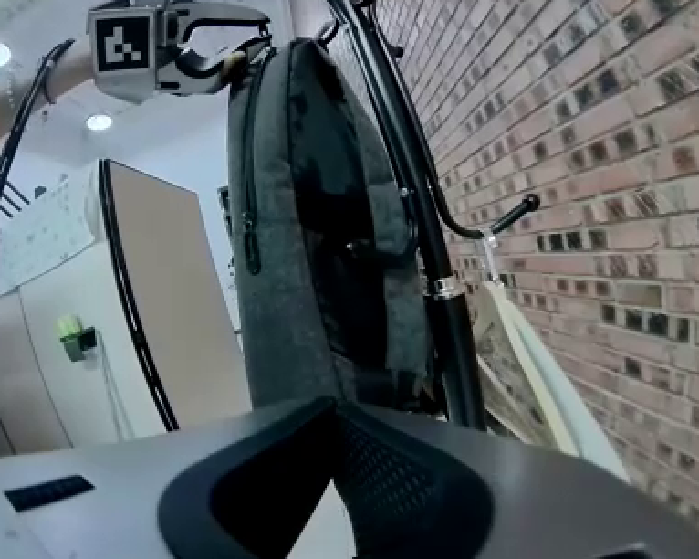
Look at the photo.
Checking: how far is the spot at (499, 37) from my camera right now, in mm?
515 mm

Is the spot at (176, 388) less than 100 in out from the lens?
Yes

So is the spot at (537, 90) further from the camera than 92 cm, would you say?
No

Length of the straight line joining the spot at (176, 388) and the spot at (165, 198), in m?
1.104 m

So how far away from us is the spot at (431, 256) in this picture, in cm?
30.6 cm

